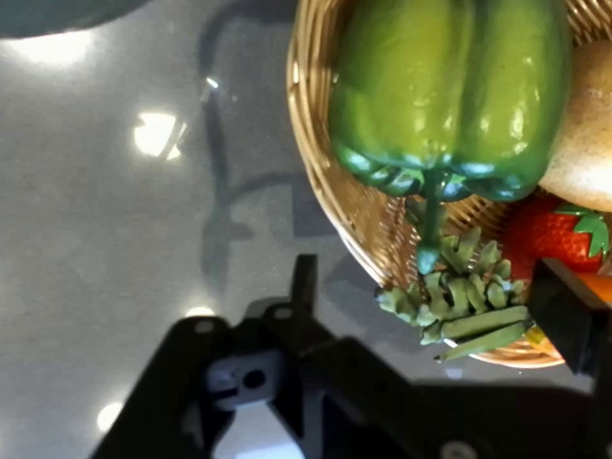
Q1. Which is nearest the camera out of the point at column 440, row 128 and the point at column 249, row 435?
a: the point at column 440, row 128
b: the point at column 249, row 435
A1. a: the point at column 440, row 128

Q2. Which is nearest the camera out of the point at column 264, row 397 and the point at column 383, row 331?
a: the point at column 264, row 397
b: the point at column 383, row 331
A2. a: the point at column 264, row 397

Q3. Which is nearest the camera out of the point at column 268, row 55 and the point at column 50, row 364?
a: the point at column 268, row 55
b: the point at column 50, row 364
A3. a: the point at column 268, row 55

